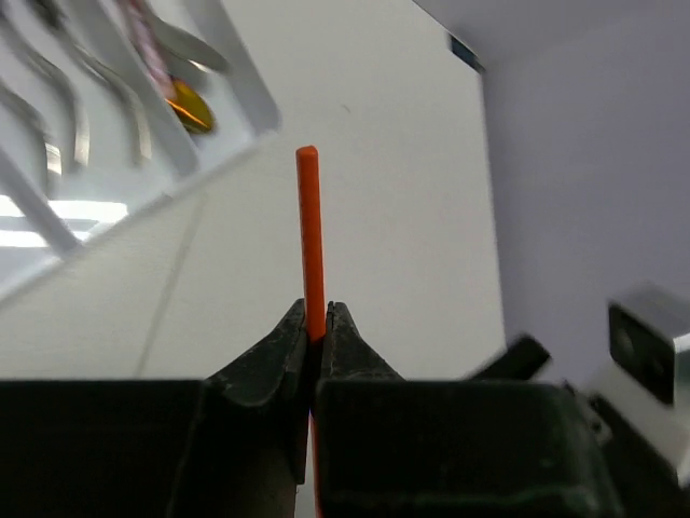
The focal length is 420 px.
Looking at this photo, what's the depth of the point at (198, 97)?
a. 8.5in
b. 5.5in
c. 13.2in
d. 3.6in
c

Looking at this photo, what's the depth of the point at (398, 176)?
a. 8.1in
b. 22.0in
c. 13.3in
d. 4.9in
b

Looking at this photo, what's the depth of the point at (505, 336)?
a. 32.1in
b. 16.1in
a

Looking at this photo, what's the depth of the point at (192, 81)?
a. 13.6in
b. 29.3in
a

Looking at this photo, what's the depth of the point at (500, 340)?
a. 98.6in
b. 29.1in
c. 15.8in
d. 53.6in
b

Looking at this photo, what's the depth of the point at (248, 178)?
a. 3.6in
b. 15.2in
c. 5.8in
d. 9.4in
b

